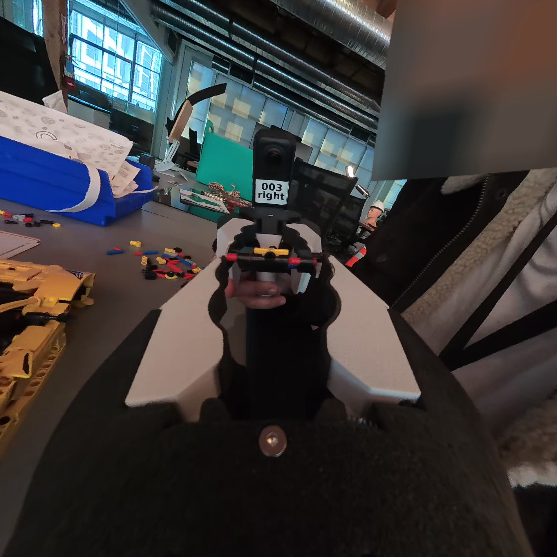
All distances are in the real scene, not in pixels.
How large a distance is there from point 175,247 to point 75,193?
17.4 cm

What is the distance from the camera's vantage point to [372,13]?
8.531ft

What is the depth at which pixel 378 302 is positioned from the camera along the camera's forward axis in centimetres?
9.6

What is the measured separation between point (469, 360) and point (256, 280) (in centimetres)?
21.8

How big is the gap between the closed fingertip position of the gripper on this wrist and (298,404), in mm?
148

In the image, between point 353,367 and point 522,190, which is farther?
point 522,190

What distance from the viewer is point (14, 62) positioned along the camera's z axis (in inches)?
37.32

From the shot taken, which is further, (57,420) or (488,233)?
(488,233)

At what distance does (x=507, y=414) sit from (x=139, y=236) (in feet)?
1.801

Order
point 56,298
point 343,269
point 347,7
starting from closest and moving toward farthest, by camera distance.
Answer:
point 343,269
point 56,298
point 347,7

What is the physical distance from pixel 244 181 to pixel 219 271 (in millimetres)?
1314

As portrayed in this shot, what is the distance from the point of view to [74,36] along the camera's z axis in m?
4.448

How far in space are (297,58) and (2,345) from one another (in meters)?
5.866

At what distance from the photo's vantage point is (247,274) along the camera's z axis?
0.877 feet

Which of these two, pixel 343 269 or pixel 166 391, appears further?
pixel 343 269

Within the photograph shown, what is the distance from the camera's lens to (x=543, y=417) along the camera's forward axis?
0.423 feet

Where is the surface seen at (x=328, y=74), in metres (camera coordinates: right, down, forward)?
(0.955, -3.880, 4.436)

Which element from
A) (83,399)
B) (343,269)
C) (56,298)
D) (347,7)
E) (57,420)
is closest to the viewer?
(83,399)

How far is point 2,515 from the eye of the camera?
119 millimetres

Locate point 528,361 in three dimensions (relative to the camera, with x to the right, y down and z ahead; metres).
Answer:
(0.189, 0.063, 0.177)

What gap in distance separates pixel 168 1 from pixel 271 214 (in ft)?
20.665

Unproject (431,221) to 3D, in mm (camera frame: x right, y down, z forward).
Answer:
(173, -64, 264)

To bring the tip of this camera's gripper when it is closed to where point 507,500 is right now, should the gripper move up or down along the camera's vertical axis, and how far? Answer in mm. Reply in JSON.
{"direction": "down", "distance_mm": 57}

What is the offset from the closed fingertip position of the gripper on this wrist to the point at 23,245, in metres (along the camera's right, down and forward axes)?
(-0.335, -0.029, 0.154)

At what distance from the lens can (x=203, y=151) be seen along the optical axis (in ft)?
4.140

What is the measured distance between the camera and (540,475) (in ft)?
0.375

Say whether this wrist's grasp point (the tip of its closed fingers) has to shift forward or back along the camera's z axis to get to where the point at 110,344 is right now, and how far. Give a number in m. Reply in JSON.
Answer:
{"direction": "forward", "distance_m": 0.073}
